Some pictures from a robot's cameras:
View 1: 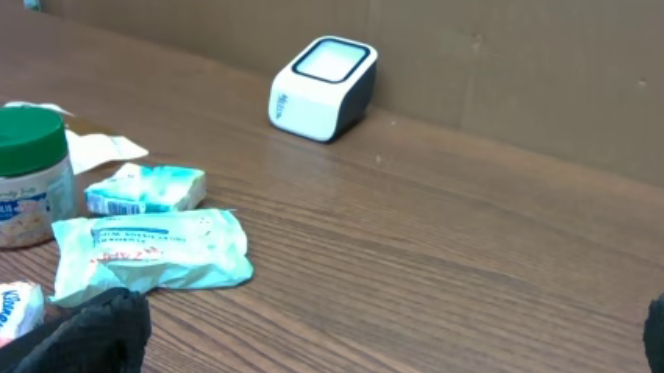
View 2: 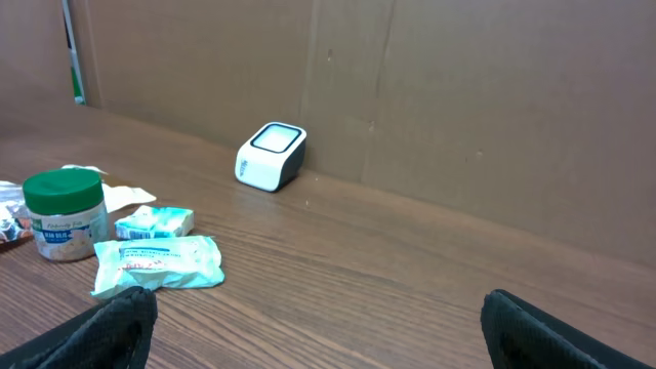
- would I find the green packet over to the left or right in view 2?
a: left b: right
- a
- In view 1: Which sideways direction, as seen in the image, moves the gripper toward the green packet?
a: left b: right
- a
